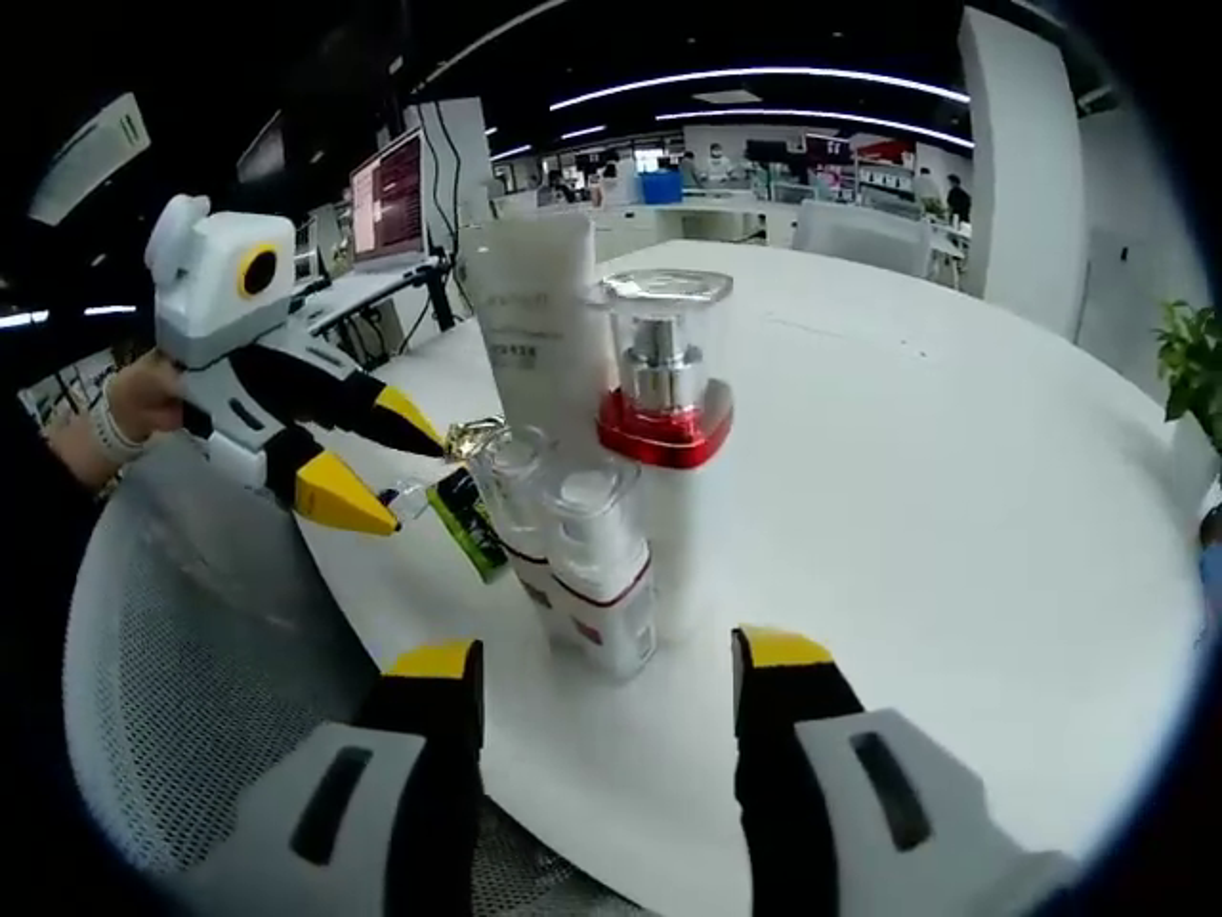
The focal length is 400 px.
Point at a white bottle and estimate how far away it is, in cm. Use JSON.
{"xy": [596, 539], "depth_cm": 10.9}
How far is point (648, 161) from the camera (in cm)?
442.1
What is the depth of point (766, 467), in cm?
27.6
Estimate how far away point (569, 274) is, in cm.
10.8
